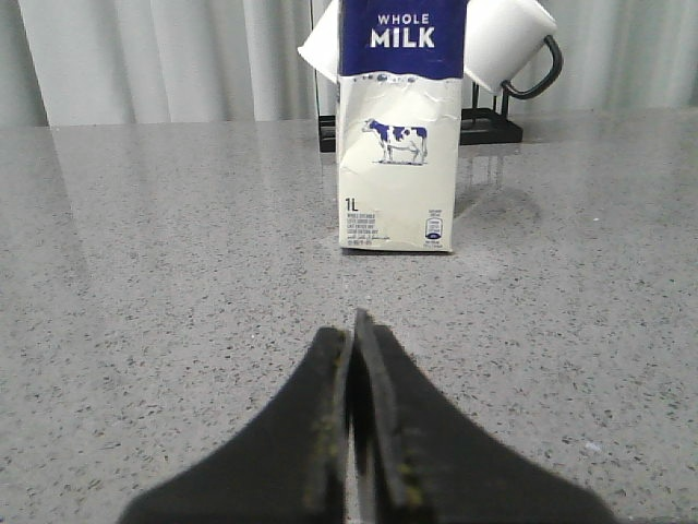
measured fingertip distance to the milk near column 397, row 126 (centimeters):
22.2
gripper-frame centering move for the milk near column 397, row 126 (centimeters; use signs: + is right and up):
(3.1, 2.4)
